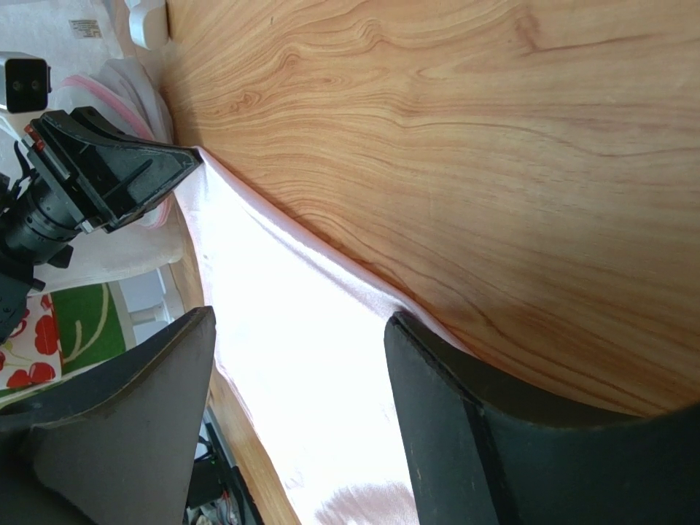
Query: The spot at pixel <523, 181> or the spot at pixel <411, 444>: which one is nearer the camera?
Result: spot at pixel <523, 181>
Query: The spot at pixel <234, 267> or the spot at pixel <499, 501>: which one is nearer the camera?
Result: spot at pixel <499, 501>
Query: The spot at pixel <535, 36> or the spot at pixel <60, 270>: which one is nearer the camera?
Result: spot at pixel <535, 36>
